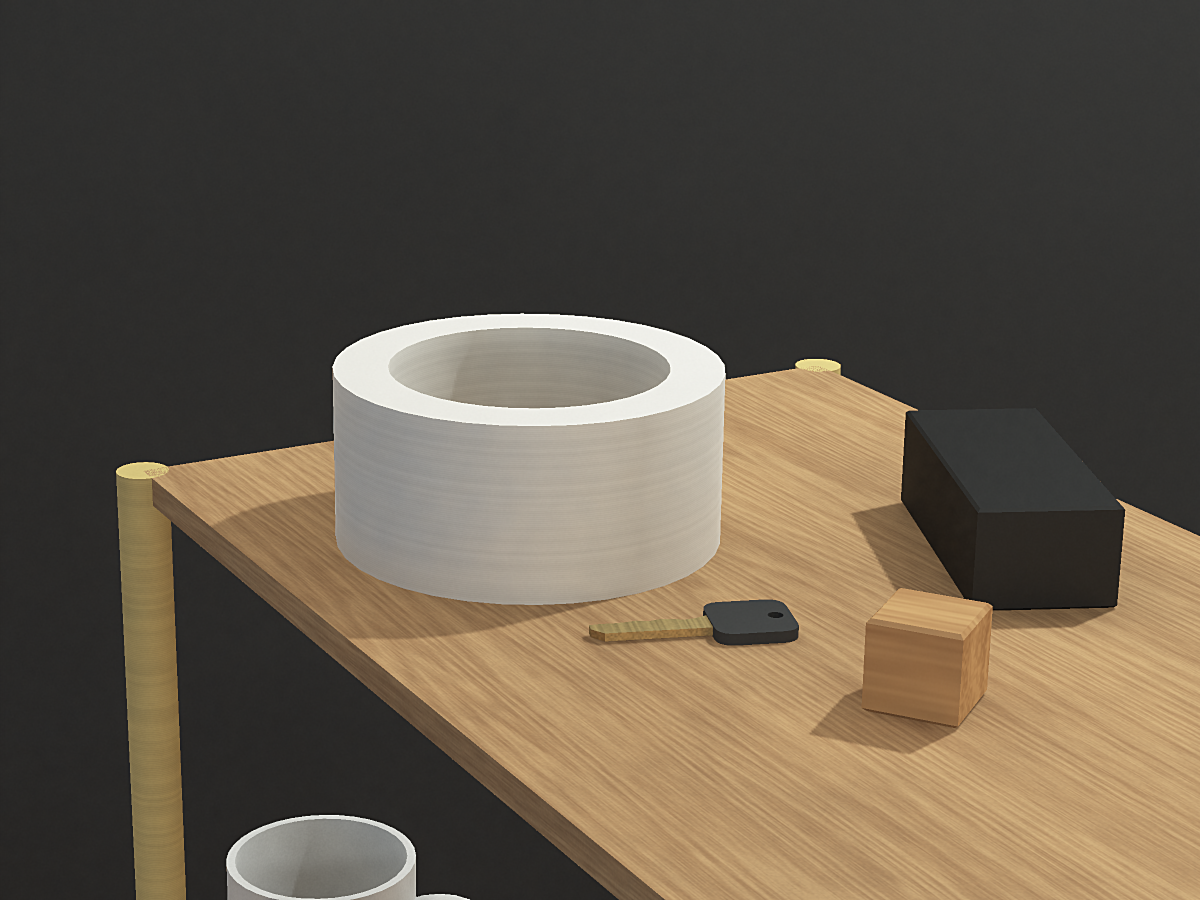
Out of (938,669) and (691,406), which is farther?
(691,406)

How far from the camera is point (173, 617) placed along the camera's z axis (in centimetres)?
76.2

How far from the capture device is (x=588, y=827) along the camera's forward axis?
1.759 feet

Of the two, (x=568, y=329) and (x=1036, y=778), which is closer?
(x=1036, y=778)

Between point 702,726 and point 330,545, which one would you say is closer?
point 702,726

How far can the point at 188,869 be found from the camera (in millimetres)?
1326

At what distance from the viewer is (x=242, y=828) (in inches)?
51.92

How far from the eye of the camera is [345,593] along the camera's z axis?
659 millimetres

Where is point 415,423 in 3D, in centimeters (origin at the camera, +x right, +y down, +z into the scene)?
(-4.7, -0.7, 64.7)

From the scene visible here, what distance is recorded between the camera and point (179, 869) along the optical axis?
0.786 metres

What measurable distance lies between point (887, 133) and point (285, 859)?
48.0 centimetres

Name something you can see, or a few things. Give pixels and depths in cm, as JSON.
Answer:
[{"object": "block", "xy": [926, 657], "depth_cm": 58.3}]

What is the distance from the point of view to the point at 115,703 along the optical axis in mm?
1295

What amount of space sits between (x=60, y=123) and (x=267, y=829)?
425mm

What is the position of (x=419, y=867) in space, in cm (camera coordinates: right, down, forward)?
(-9.4, 21.7, 132.8)

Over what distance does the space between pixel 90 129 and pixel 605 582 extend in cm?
62.4

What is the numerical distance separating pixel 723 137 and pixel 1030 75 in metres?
0.147

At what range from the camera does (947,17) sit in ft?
3.917
